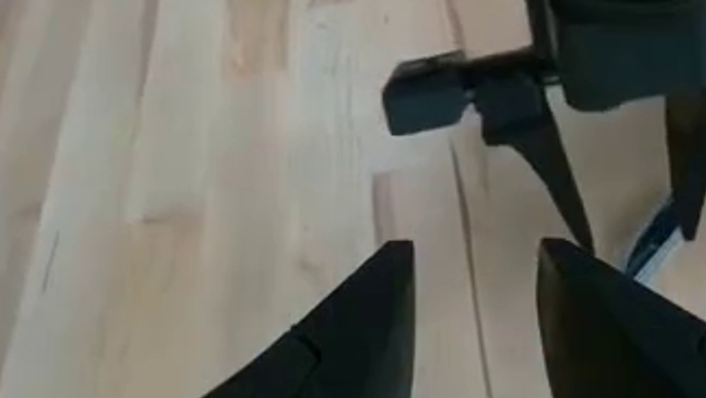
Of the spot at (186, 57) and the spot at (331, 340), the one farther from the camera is the spot at (186, 57).
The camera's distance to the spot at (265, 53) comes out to 42.6 centimetres.
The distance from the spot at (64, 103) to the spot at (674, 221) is 34.3 centimetres.
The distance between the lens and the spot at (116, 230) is 37.8 centimetres.
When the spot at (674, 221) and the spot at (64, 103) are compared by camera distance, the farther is the spot at (64, 103).
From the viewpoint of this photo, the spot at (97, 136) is 41.4 centimetres away.
